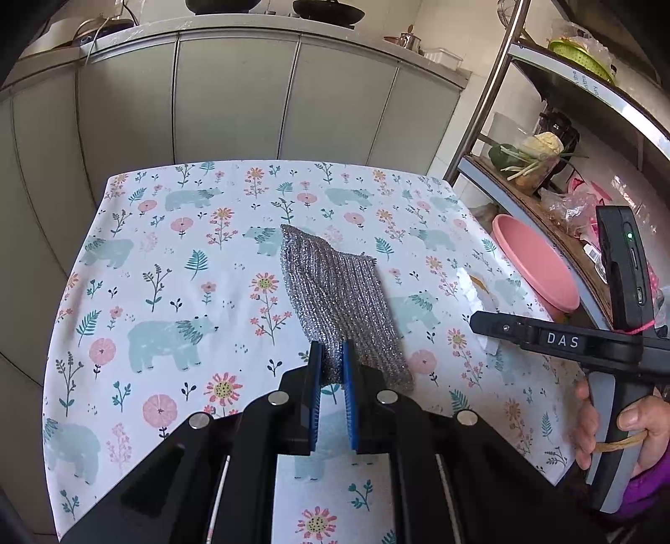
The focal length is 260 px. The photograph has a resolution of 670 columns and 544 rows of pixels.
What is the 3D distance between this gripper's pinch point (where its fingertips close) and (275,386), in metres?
0.04

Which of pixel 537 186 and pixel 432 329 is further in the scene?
pixel 537 186

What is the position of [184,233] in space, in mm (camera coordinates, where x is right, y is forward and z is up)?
(-133, 201, 46)

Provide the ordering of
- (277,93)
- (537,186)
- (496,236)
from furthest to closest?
1. (277,93)
2. (537,186)
3. (496,236)

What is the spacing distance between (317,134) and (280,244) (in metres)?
0.84

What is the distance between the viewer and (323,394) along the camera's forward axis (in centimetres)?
14.5

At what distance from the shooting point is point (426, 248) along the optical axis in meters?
0.27

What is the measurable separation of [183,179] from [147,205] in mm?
56

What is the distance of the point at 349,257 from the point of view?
0.20m

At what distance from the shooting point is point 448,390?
163mm

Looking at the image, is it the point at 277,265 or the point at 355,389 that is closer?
the point at 355,389

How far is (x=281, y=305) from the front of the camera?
0.588ft

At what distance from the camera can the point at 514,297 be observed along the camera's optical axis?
0.26 metres

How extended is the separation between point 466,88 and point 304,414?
1.35 metres

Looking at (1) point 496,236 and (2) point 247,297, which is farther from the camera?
(1) point 496,236

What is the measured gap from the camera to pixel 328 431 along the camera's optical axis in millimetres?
129

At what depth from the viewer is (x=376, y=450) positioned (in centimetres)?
6.6

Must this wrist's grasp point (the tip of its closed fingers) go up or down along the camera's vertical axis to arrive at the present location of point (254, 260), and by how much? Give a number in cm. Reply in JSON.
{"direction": "up", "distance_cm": 5.4}

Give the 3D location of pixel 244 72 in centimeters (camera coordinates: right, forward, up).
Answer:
(-28.1, 57.9, 67.7)

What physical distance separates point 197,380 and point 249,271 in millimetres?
93

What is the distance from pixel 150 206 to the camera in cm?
21.3

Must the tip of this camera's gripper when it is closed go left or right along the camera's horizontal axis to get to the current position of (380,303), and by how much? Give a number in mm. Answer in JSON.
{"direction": "right", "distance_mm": 34}

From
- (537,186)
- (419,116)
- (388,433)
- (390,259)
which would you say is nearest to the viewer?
(388,433)

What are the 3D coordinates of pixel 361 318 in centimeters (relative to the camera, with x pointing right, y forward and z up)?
(1.9, 16.8, -2.2)

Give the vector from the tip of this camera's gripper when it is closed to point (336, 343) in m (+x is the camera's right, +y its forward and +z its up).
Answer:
(0.002, 0.015, 0.001)

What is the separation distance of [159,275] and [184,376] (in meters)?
0.09

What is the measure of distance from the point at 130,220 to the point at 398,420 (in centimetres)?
27.6
